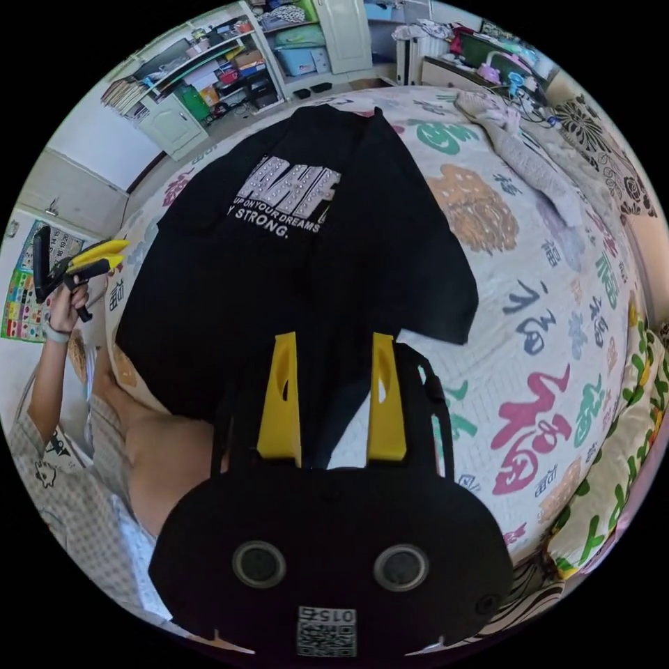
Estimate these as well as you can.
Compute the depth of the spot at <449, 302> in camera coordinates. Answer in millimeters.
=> 231mm.
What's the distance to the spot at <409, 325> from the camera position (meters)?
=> About 0.24m.
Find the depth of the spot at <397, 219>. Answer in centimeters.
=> The spot at <397, 219> sits about 25cm away.
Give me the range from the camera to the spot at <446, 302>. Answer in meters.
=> It's 0.23m away.
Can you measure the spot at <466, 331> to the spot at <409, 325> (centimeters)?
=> Somewhere around 8cm.
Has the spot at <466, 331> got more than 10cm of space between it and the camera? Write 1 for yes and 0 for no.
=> 1
